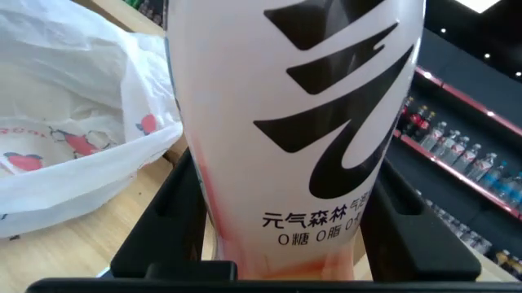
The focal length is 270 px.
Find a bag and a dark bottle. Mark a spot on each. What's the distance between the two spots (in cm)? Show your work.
Bag: pixel (91, 123), depth ≈ 41.2 cm
Dark bottle: pixel (425, 125), depth ≈ 166.9 cm
Difference in the image plane ≈ 133.0 cm
Depth difference = 166.9 − 41.2 = 125.7 cm
Straight-line distance = √(difference in the image plane² + depth difference²) = √(133.0² + 125.7²) = 183.0 cm
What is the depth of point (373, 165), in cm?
7.2
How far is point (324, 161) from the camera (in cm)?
6.4
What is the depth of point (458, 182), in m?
1.656
